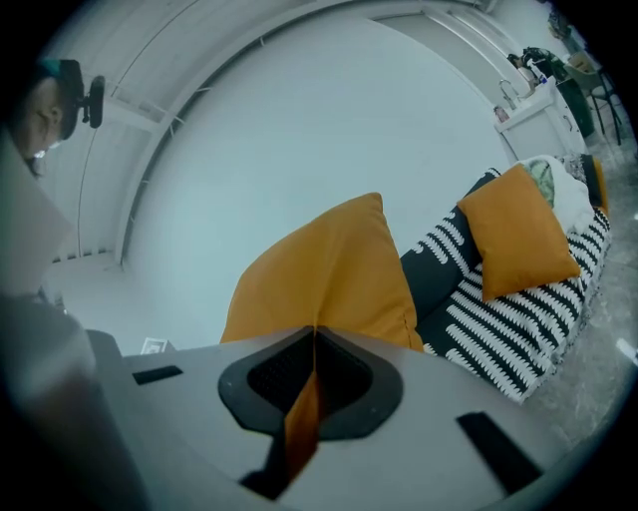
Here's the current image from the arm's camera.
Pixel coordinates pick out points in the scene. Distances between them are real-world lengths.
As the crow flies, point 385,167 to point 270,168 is 63.1 cm.
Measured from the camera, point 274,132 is 74.9 cm away.
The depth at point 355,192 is 73.3 cm.
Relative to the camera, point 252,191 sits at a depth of 82.2 cm.
